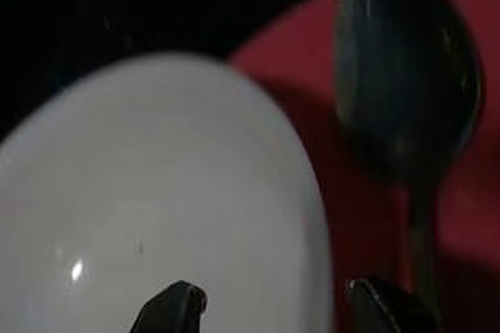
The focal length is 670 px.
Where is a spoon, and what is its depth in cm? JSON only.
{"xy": [408, 61], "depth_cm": 14.2}
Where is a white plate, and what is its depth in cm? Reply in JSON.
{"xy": [162, 175], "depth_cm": 18.9}
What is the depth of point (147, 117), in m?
0.183
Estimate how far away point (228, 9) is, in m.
0.276
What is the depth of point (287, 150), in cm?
13.4
